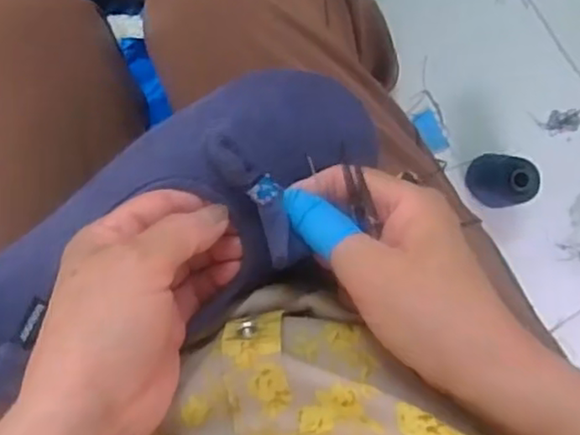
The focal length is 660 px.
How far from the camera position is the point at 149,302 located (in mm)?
259

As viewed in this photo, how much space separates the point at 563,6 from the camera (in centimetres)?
86.3

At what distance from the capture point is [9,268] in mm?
345

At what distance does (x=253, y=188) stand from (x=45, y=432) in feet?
0.452

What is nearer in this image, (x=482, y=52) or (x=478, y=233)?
(x=478, y=233)

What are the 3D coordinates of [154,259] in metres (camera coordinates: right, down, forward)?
(-0.054, 0.017, 0.264)

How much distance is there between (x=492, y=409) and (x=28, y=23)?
0.317 metres

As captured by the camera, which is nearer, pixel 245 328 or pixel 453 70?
pixel 245 328

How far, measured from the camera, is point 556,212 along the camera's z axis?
34.22 inches

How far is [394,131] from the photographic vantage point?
396 mm

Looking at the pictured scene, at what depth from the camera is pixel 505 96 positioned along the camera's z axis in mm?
868

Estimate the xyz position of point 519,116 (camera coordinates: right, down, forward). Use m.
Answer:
(0.294, -0.130, 0.868)

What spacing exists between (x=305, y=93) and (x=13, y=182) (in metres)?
0.181

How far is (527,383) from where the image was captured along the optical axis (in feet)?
0.896

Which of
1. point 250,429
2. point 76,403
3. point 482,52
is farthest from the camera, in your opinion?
point 482,52

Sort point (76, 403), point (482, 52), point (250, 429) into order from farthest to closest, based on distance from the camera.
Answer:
1. point (482, 52)
2. point (250, 429)
3. point (76, 403)

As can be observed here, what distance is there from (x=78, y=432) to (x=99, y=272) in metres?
0.060

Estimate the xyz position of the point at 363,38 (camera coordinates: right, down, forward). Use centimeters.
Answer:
(5.3, -12.9, 48.2)

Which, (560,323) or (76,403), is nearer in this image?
(76,403)

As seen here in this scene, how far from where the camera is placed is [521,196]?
0.768m

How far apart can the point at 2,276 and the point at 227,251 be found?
0.122 metres

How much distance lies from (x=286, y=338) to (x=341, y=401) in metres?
0.047

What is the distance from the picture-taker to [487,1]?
861 mm
